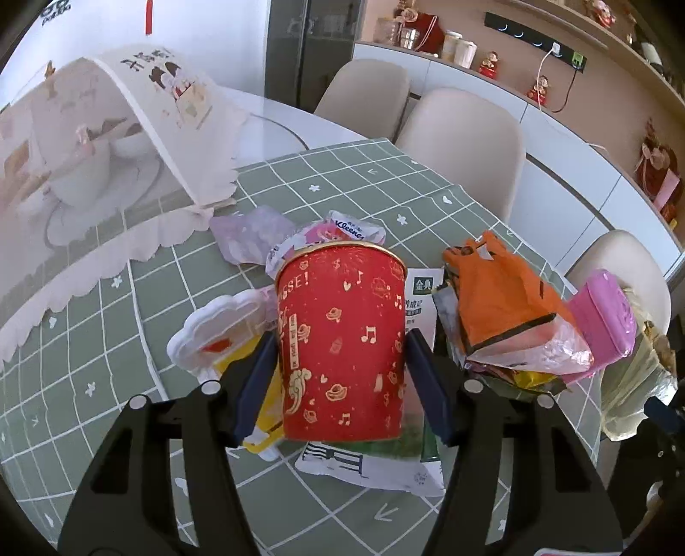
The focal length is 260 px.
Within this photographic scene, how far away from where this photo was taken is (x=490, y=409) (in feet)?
0.198

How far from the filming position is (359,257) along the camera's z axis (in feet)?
0.377

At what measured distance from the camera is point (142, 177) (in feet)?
0.936

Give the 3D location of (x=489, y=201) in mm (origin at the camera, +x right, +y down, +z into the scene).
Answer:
(480, -231, 727)

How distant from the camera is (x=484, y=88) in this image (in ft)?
2.177

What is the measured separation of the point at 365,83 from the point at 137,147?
2.777ft

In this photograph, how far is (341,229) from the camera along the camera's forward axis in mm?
226

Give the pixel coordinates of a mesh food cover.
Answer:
[85,141]

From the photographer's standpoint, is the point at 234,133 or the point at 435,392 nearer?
the point at 435,392

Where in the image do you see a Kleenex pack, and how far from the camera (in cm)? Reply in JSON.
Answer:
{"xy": [350, 227], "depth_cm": 23.2}

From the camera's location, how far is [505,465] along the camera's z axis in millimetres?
131

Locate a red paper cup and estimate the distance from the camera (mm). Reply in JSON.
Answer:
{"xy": [342, 342], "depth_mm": 99}

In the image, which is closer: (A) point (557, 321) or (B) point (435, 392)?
(B) point (435, 392)

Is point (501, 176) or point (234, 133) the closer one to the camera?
point (234, 133)

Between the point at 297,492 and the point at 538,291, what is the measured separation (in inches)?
7.48

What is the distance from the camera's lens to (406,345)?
10.9cm

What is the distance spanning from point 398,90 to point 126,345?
97.5 centimetres

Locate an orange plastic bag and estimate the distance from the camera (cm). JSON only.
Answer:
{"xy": [500, 295], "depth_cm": 13.3}

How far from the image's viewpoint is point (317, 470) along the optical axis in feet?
0.394

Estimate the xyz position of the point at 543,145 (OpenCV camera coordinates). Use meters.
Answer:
(0.700, -0.439, 0.624)

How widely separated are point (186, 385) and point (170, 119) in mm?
285
